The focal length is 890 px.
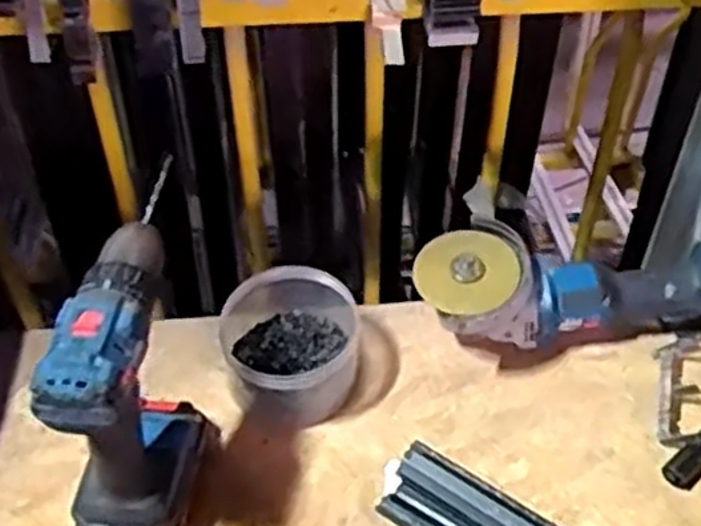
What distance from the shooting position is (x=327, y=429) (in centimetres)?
78.6

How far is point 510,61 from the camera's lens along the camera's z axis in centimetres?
92.8

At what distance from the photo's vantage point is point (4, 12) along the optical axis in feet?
2.56

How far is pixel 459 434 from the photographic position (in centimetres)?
78.4

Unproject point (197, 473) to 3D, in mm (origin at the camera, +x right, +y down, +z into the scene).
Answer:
(-121, 167, 777)

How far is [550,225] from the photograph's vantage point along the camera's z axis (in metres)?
1.96

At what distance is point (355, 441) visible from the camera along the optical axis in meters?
0.78

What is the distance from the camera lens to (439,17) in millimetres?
812

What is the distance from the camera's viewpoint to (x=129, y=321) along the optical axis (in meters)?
0.60

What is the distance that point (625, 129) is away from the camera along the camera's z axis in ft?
6.59

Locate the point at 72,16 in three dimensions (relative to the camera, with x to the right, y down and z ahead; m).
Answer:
(-0.237, -0.214, 0.770)

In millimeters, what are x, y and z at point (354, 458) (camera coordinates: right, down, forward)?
(7, 157, 770)
